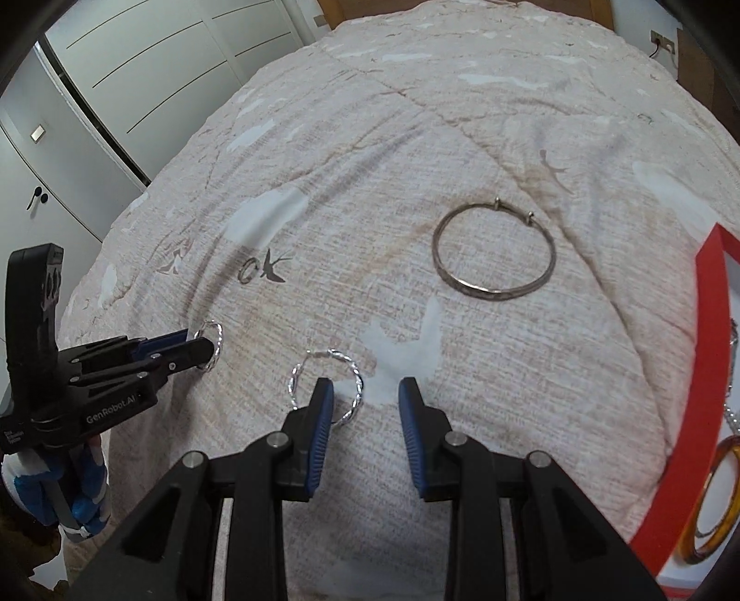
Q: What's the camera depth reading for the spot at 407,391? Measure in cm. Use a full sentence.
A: The photo places the spot at 407,391 at a depth of 10.7 centimetres.
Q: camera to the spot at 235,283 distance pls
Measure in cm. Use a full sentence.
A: Measured from the camera, the spot at 235,283 is 19.0 centimetres away.
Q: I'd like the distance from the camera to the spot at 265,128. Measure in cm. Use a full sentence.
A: The distance from the camera to the spot at 265,128 is 34.8 centimetres.
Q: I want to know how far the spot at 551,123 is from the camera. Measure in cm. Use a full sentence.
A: From where the picture was taken, the spot at 551,123 is about 17.5 centimetres away.
